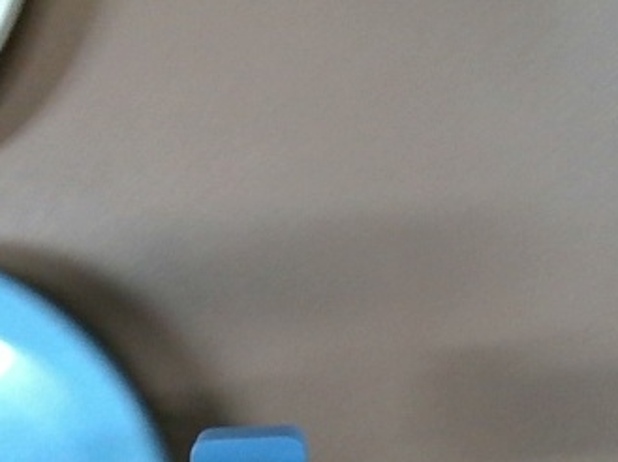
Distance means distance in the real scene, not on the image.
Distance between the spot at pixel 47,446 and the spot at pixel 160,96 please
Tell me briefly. Just about 5.1 in.
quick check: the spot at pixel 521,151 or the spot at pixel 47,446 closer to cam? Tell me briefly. It looks like the spot at pixel 521,151 is nearer.
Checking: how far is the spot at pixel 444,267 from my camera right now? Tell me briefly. Roughly 8.7 in from the viewpoint.
